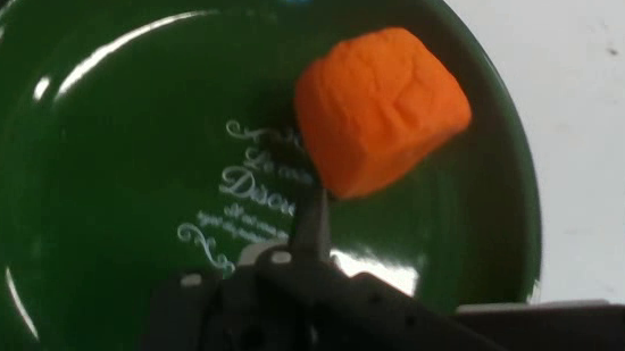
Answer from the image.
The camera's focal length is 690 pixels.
A gripper closing on the orange block at 381,107 needs an opening of about 6.4 cm.
The estimated depth of the green plate at 113,149 from the camera is 25.9 cm.
